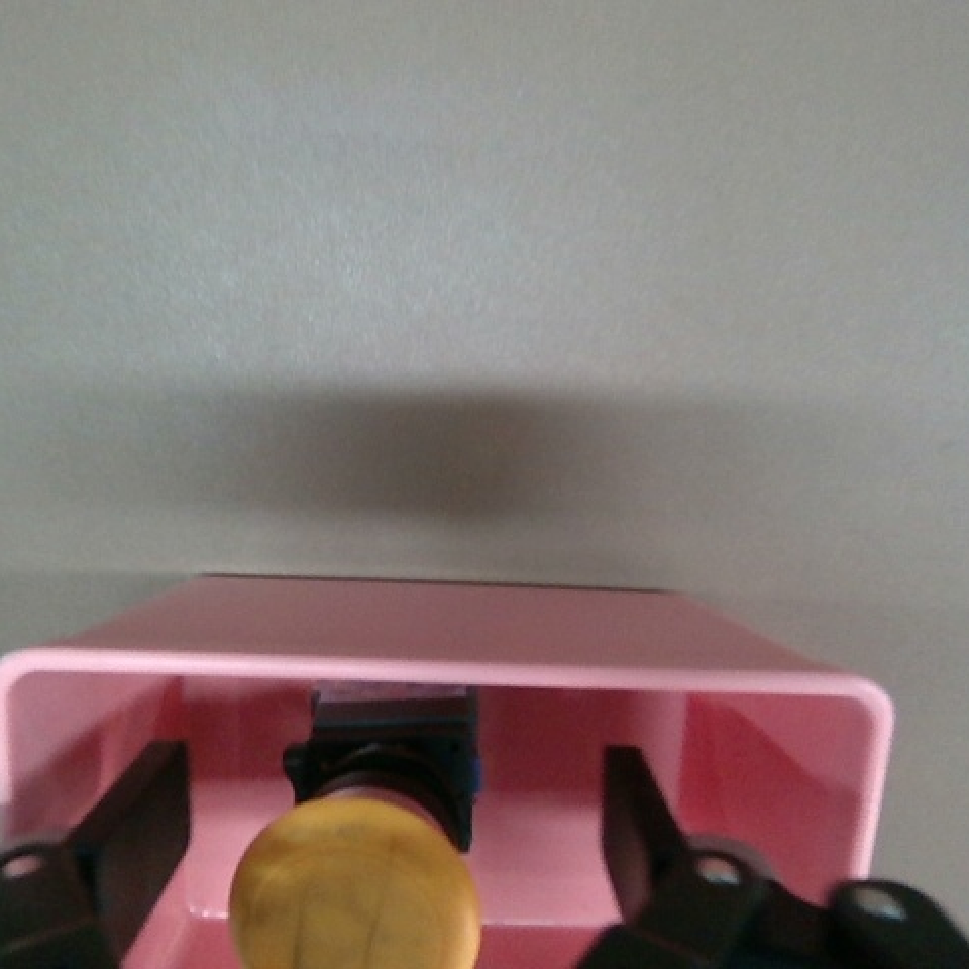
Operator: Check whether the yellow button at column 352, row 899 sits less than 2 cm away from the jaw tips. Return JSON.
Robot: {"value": false}
